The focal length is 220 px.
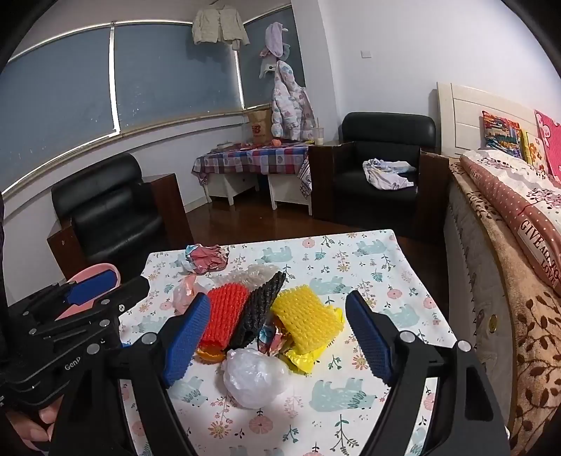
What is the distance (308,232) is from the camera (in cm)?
144.6

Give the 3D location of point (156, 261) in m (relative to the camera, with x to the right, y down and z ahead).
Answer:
(-0.261, 0.048, 0.406)

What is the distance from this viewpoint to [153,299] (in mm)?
318

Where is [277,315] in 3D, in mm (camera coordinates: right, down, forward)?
(-2, 83, 223)

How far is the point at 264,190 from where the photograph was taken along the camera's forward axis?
2.326 meters

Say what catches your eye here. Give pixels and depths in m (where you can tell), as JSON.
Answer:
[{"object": "white plastic bag", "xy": [254, 377], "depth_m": 0.154}, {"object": "yellow net", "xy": [306, 323]}]

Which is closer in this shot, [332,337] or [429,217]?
[332,337]

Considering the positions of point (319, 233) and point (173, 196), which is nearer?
point (173, 196)

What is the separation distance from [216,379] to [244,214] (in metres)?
1.719

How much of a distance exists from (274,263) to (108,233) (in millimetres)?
1245

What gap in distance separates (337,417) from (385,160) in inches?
63.58

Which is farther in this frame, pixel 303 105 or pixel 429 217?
pixel 303 105

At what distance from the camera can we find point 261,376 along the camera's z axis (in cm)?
15.6

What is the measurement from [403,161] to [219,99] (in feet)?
6.603

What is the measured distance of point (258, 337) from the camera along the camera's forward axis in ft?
0.799

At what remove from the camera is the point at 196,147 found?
1994mm

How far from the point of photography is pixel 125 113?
1259 mm

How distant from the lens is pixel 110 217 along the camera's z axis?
119.2 centimetres
